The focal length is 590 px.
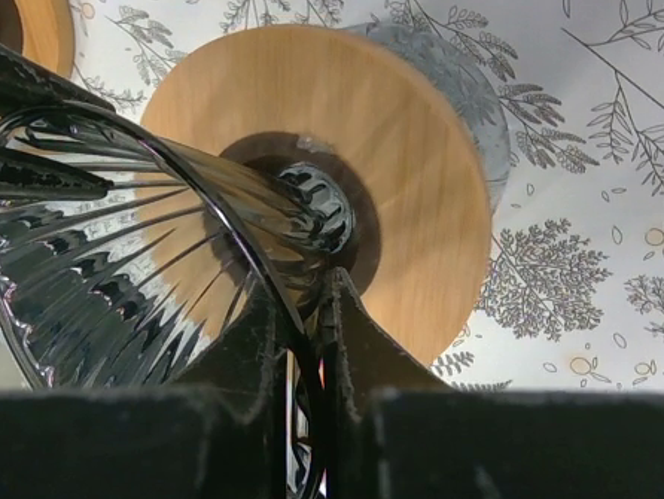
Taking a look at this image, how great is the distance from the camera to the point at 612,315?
264 mm

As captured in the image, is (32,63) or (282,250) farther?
(282,250)

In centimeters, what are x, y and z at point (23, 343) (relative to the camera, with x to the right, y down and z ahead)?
(-8.9, 2.7, 16.7)

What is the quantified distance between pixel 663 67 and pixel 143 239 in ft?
0.647

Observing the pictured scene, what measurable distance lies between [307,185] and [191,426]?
5.48 inches

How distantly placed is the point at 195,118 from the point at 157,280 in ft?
0.174

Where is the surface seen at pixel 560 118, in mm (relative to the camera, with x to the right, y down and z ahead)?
(93, -54, 237)

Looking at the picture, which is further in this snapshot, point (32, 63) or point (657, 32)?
point (657, 32)

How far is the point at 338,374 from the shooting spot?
8.3cm

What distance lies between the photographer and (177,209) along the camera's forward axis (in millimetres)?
181

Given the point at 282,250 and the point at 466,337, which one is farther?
the point at 466,337

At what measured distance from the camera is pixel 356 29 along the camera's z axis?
0.831ft

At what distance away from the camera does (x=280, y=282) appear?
12.0 cm

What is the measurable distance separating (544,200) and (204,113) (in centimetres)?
15.4

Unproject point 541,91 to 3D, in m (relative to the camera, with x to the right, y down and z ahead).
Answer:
(0.085, -0.064, 0.236)

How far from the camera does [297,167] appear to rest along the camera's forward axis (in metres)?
0.169

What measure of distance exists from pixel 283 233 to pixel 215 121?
48 mm

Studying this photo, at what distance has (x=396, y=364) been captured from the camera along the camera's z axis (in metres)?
0.087

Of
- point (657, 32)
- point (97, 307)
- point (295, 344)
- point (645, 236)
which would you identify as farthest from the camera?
point (645, 236)

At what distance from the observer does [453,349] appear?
304 millimetres

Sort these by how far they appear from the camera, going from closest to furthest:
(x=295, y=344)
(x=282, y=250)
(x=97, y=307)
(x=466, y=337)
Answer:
1. (x=295, y=344)
2. (x=282, y=250)
3. (x=97, y=307)
4. (x=466, y=337)

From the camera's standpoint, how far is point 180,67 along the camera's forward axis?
0.171 meters

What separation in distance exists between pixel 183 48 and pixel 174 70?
132mm
